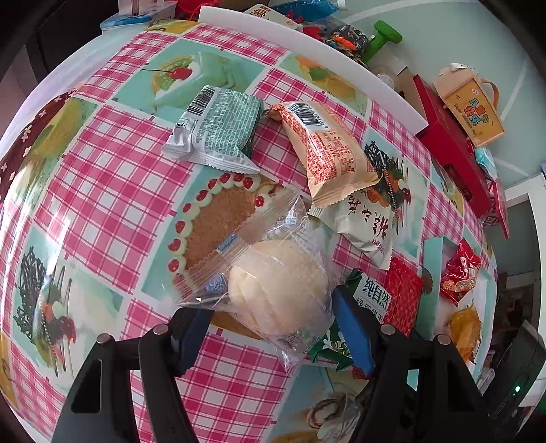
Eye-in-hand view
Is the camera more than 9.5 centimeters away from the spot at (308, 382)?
Yes

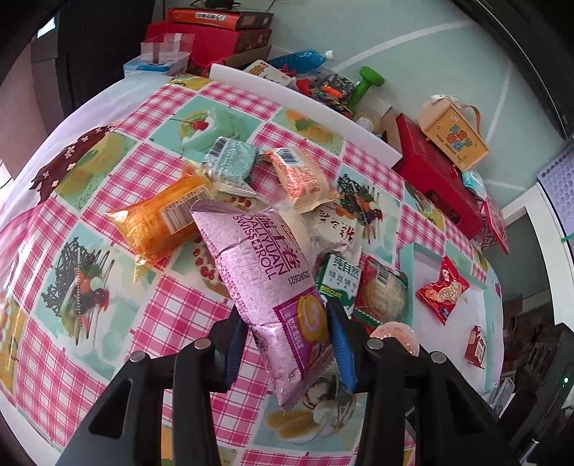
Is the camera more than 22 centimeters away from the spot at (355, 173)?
Yes

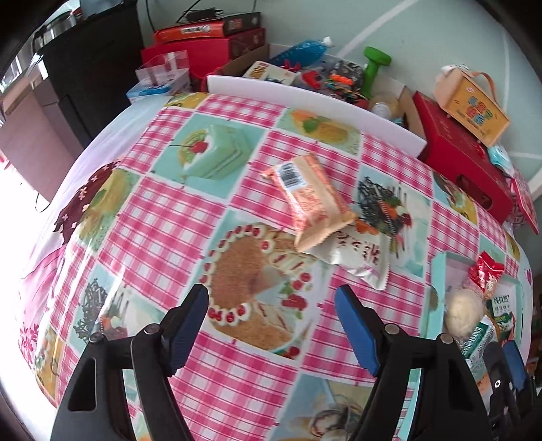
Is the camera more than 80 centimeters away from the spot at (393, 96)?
No

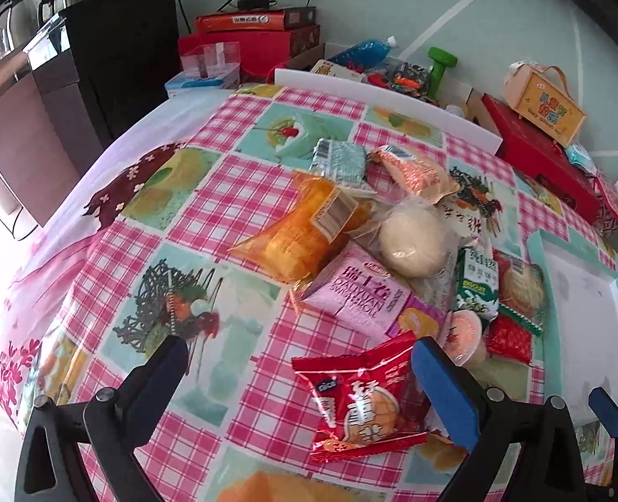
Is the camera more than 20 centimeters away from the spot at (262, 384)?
No

